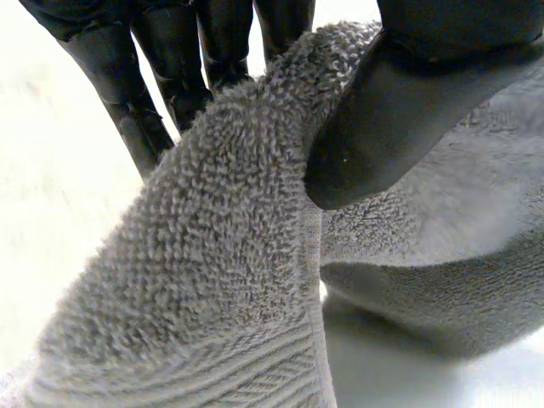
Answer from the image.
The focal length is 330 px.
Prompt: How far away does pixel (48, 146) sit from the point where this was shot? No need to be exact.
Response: ~49 cm.

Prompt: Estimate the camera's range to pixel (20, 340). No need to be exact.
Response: ~47 cm.

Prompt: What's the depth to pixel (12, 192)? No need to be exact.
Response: ~47 cm.

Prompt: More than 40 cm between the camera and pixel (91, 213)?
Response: Yes.

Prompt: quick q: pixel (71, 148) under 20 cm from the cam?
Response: No.

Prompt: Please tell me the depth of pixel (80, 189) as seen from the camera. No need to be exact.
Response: ~51 cm.

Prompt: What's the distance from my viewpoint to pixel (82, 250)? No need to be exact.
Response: ~51 cm.

